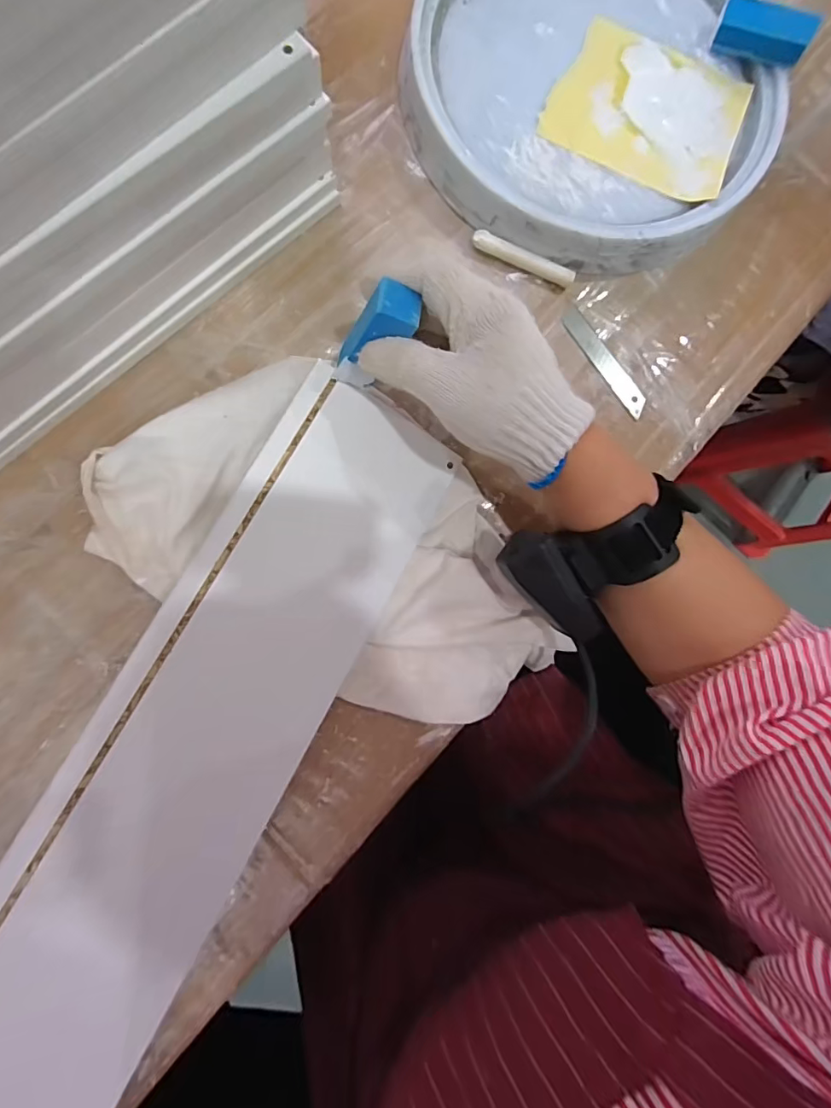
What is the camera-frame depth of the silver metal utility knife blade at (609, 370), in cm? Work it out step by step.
Edge pixels: (565, 310), (642, 413)
Actual size parallel to the image plane ~ 9.8 cm
Apparent size = sqrt((642 - 565)**2 + (413 - 310)**2) = 129 px
Focal length ~ 490 px
Depth = focal length * actual size / apparent size = 490 * 9.8 / 129 = 37.2 cm
